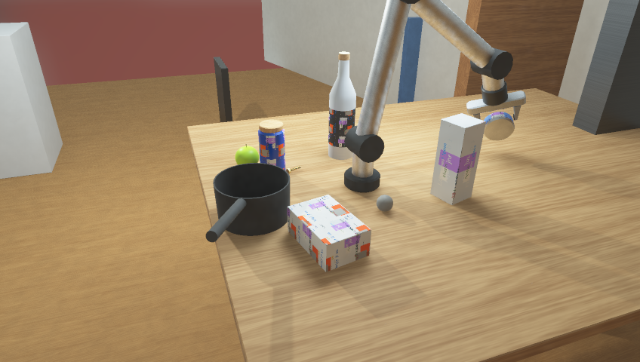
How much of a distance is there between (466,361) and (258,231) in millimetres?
482

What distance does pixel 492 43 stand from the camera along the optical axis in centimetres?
217.3

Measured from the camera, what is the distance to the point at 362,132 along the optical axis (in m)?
1.08

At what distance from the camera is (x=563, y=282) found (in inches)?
32.87

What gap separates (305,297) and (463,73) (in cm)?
181.0

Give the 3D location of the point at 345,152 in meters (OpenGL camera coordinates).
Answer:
(0.074, 0.083, -1.292)

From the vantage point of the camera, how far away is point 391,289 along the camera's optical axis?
0.81 meters

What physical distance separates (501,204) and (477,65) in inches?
14.35

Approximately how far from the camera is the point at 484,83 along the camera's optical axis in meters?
1.19

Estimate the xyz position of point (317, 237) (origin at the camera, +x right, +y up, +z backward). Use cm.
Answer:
(-0.5, -11.0, -85.0)

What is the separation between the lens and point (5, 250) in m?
2.27

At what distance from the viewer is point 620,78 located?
1.41 m

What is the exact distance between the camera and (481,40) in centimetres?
108.9

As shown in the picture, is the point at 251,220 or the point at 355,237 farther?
the point at 251,220

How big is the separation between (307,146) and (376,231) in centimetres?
48.9

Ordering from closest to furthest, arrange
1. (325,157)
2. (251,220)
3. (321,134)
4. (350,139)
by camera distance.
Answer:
1. (251,220)
2. (350,139)
3. (325,157)
4. (321,134)

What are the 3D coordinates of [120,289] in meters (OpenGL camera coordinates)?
(-0.915, -0.496, -2.025)

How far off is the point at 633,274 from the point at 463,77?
157.7cm

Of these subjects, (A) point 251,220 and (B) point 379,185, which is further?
(B) point 379,185

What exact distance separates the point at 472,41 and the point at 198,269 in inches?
64.58

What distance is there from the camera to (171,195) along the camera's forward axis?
2779 mm

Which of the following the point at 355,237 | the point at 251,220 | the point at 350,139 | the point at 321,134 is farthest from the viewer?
the point at 321,134

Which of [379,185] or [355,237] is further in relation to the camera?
[379,185]
